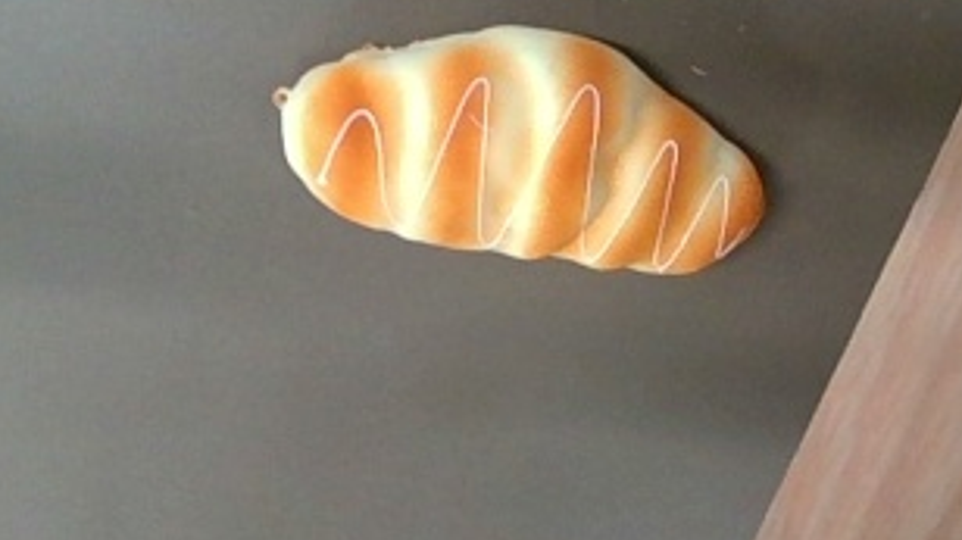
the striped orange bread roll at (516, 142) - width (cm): 6
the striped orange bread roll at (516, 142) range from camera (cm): 31
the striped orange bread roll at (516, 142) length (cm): 13
